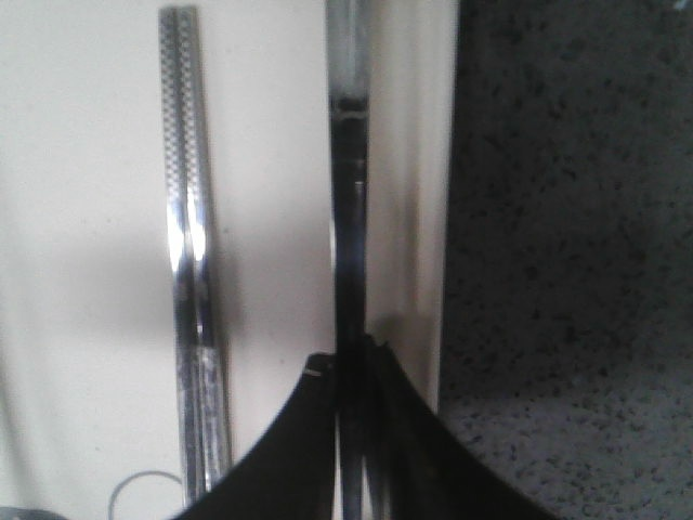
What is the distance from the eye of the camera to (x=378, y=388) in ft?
0.313

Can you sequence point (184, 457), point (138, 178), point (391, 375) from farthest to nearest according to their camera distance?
point (184, 457), point (138, 178), point (391, 375)

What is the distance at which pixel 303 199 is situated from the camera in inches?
4.83

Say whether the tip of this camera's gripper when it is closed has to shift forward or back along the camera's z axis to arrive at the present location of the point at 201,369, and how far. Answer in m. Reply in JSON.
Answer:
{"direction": "forward", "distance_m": 0.018}

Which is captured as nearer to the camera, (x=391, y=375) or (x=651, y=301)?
(x=391, y=375)

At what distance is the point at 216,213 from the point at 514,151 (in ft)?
0.229

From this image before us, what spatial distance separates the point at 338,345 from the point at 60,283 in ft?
0.227

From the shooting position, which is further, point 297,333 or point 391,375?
point 297,333

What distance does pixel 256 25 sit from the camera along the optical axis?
0.113 meters

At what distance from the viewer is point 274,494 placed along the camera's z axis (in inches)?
2.60

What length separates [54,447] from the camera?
0.468 ft

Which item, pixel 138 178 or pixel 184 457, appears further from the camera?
pixel 184 457

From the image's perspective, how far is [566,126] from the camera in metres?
0.119

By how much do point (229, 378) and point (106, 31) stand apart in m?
0.085

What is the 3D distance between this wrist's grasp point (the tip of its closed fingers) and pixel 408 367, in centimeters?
2.1

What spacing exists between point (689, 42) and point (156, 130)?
0.383 ft

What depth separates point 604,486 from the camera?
14.6 centimetres

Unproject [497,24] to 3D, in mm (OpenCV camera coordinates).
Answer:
(33, -47, 114)

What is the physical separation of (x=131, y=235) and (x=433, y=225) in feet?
0.231

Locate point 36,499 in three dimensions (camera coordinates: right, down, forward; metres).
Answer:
(-0.084, 0.069, 0.147)

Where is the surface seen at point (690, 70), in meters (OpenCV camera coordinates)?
(0.075, -0.038, 0.116)

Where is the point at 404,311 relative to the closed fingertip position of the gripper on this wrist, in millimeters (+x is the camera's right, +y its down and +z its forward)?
(12, -17, 11)

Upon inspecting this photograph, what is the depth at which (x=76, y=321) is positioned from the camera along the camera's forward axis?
13.2cm

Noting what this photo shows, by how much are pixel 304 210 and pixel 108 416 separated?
7.6 cm

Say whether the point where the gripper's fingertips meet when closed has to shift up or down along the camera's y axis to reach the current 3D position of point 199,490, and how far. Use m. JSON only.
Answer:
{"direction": "down", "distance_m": 0.033}

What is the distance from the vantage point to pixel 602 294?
0.428 ft

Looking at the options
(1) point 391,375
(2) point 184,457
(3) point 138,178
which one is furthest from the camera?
(2) point 184,457
